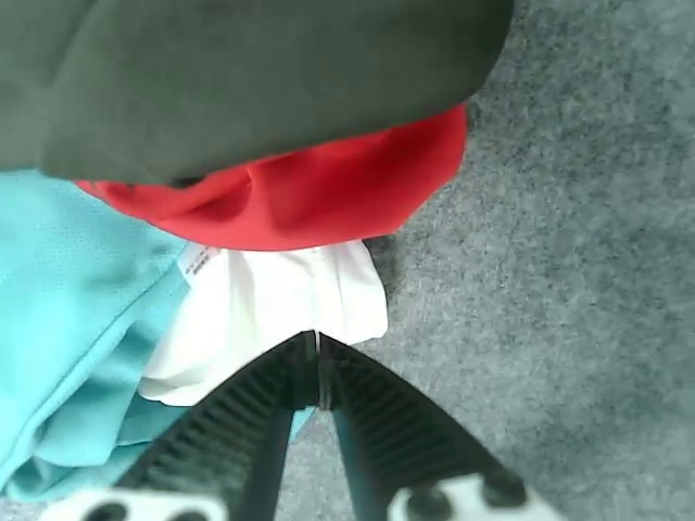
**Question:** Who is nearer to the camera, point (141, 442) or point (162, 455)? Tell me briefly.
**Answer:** Point (162, 455) is closer to the camera.

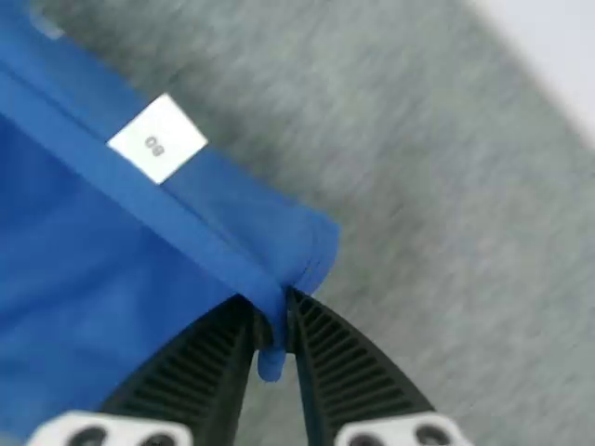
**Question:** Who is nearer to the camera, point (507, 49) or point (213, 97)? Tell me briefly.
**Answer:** Point (213, 97) is closer to the camera.

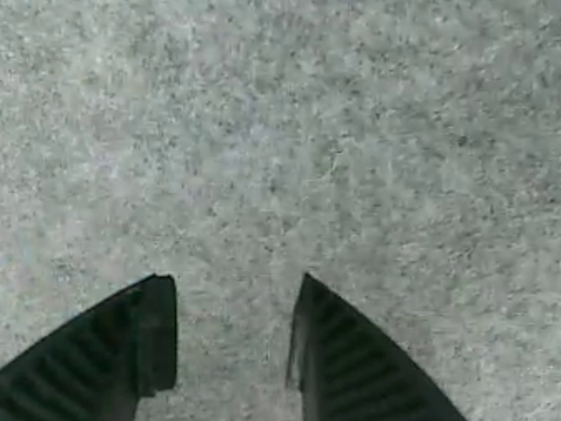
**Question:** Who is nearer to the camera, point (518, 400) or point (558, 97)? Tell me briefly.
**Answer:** Point (558, 97) is closer to the camera.

